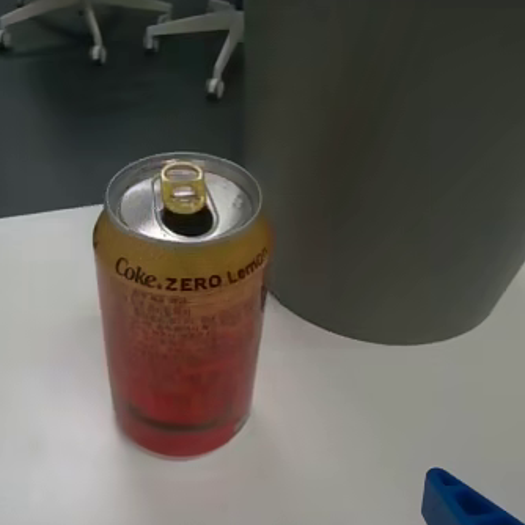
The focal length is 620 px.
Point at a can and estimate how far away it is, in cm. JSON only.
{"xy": [184, 305], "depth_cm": 20.8}
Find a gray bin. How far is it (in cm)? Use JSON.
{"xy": [411, 73], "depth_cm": 22.5}
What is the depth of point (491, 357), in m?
0.33
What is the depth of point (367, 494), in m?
0.27
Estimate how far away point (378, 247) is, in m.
0.29
